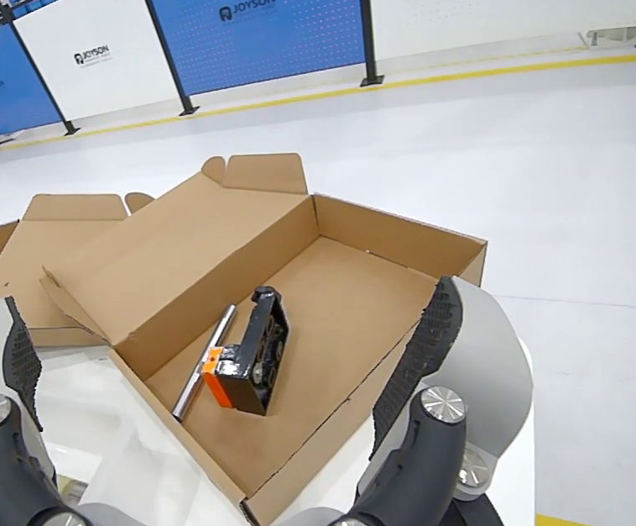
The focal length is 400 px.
Q: Guess how far the open brown cardboard box at <364, 293> is from the lens. I need it in cm. Roughly is fine.
A: 47
Q: Quick one: depth of the thin steel rod at <190, 389> (cm)? Roughly is fine.
A: 39
Q: Estimate depth: the black-and-orange block at <255, 354>. I need it in cm. Roughly is fine.
A: 36
Q: how far away is the point at <185, 106> from the camera in this shot
I need it in cm. Roughly is fine.
A: 297
Q: What distance is the point at <567, 421> from the camera at (cm)? Roughly is fine.
A: 104
